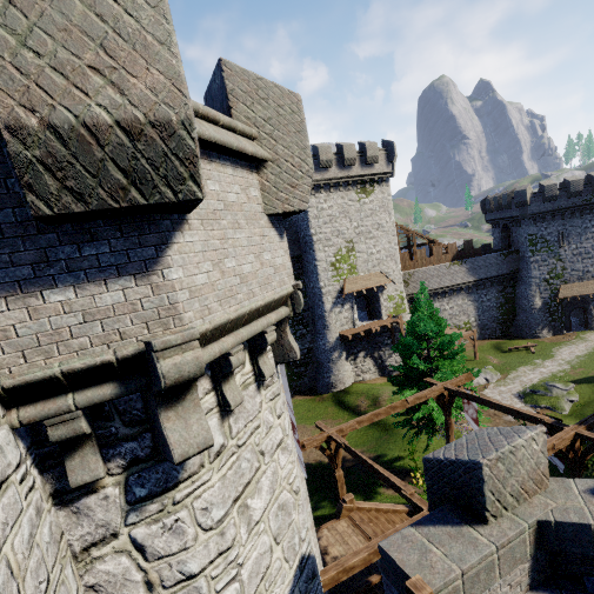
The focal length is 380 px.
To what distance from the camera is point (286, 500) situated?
21.4 ft

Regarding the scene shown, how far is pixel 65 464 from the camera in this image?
12.6ft

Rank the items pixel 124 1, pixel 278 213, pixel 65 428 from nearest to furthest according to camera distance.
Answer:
pixel 124 1
pixel 65 428
pixel 278 213

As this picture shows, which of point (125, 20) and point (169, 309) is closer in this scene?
point (125, 20)

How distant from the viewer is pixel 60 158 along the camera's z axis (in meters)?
3.01

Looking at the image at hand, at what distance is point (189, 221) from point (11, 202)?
1556 mm

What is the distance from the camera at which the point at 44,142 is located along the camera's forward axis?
2934 millimetres

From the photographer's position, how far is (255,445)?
230 inches

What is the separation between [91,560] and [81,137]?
14.1 feet

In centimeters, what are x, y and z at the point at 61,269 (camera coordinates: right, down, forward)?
(-212, -23, 353)

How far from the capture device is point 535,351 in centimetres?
3899

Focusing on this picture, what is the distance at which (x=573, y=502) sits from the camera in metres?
4.94

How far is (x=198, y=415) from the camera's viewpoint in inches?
165

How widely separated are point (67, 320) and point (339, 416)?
103ft

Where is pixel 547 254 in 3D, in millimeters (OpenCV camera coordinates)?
(28415, -4717, 41635)

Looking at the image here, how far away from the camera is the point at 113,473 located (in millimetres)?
4157

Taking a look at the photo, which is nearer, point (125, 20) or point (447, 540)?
point (125, 20)

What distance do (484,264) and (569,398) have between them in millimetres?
19629

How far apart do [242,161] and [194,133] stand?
93.2 inches

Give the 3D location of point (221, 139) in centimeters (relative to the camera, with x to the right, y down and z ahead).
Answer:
(-90, -191, 477)

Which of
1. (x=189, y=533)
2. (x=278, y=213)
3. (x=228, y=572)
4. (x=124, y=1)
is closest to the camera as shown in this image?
(x=124, y=1)

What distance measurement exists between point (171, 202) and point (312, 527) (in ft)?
30.2

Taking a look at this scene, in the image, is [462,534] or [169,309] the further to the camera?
[462,534]
